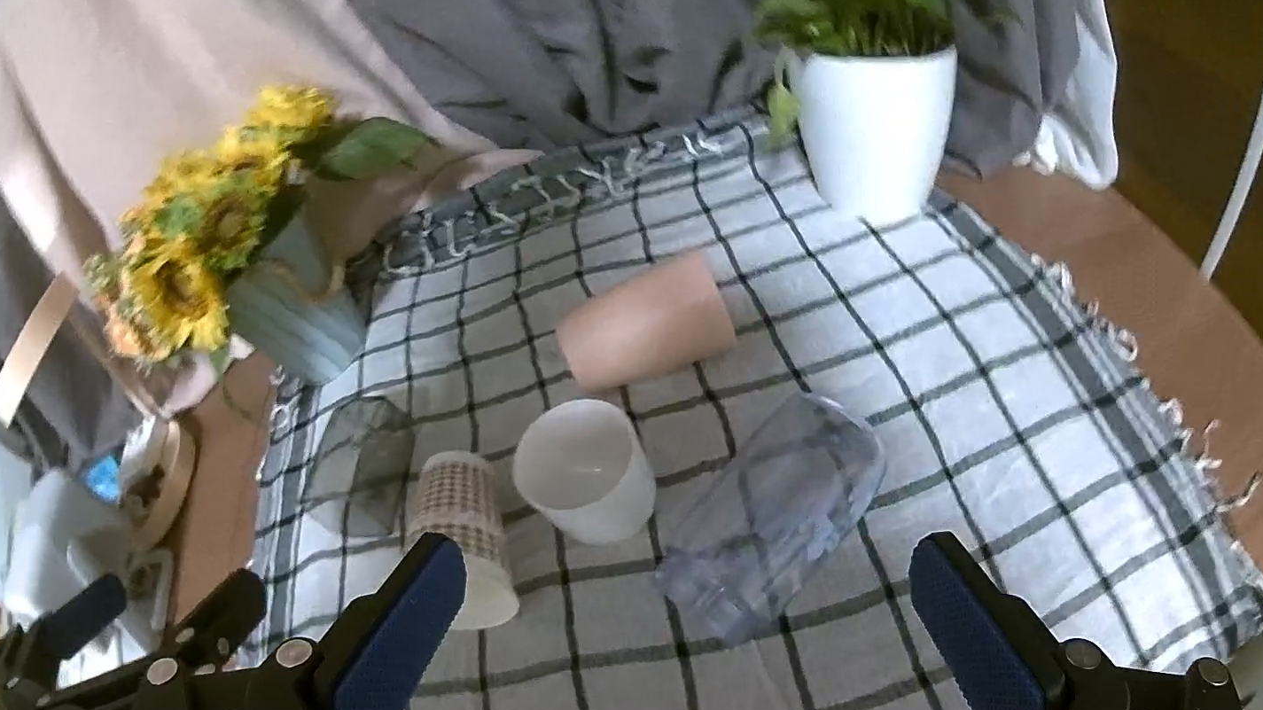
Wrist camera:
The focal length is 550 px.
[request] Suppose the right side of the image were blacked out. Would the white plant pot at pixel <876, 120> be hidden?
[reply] yes
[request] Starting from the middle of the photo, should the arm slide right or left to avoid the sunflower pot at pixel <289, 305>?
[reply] right
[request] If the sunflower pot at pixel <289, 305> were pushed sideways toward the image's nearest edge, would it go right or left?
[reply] left
